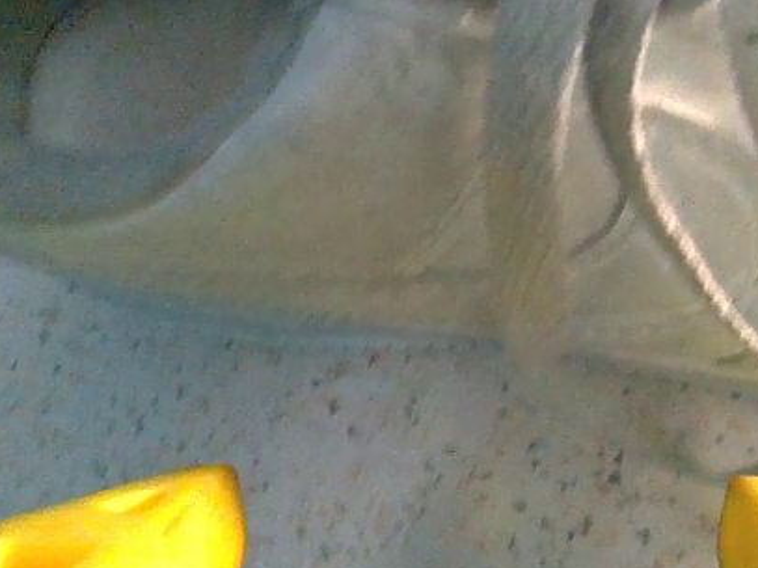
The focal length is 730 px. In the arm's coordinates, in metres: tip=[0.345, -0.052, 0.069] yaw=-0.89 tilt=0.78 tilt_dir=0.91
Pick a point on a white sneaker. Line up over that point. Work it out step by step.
White sneaker: at (248, 215)
Going straight down, the gripper lands at: (545, 495)
Error right in the picture ≈ -0.021 m
Error up in the picture ≈ 0.033 m
Picture right, in the arm's axes = (cos(yaw), sin(yaw)) = (cos(-0.89), sin(-0.89)) = (0.629, -0.777)
Picture up, in the arm's axes = (-sin(yaw), cos(yaw)) = (0.777, 0.629)
Move = error right × picture right + error up × picture up = -0.021 × (0.629, -0.777) + 0.033 × (0.777, 0.629) = (0.012, 0.037) m
New position = tip + move = (0.345, -0.052) + (0.012, 0.037) = (0.357, -0.015) m
Length of the move = √(0.012² + 0.037²) = 0.039 m
Lined up before moving (within 0.02 m)? 0.039 ≥ 0.02, so no
